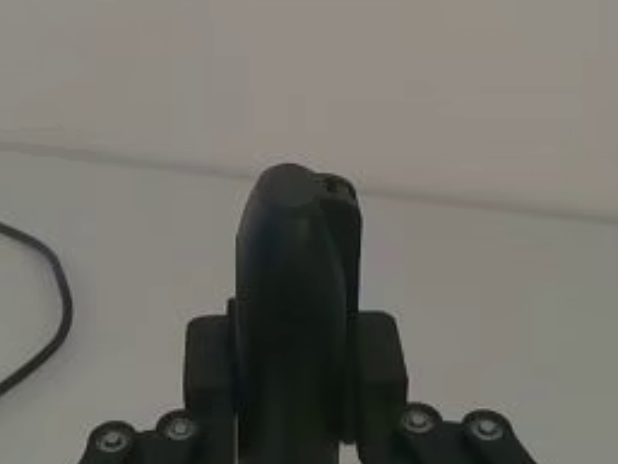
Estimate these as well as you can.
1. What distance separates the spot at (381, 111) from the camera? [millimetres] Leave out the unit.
553
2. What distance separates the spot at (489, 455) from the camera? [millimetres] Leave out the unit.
147
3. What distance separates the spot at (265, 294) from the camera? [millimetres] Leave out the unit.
156
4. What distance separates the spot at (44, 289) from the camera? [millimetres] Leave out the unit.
432
